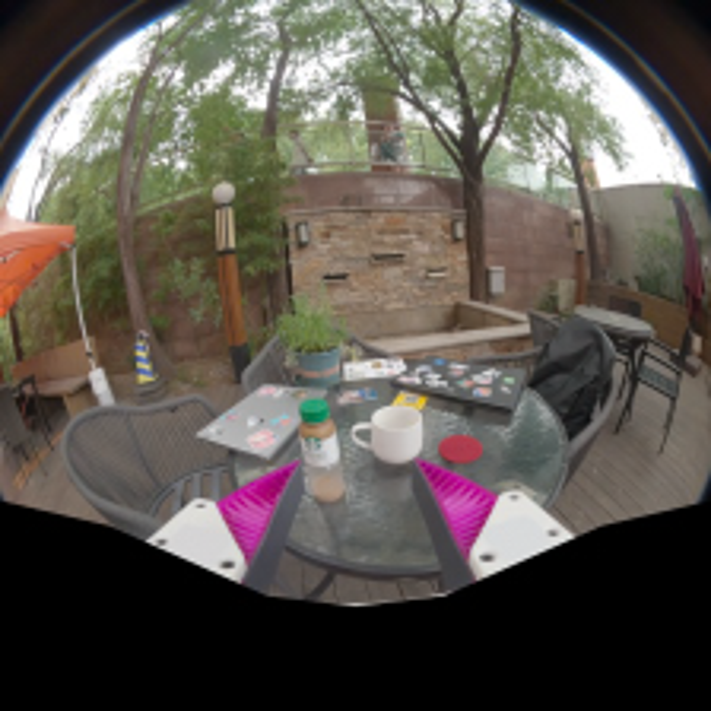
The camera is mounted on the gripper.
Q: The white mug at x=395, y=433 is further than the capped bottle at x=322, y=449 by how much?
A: By about 0.08 m.
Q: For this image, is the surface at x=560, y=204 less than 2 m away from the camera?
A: No.
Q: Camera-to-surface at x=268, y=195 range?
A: About 2.47 m.
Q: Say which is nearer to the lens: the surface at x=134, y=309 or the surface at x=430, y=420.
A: That would be the surface at x=430, y=420.
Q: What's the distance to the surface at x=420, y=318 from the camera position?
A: Somewhere near 4.04 m.
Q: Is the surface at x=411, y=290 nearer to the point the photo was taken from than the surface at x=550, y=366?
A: No.
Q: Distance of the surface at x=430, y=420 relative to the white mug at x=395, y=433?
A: About 0.20 m apart.
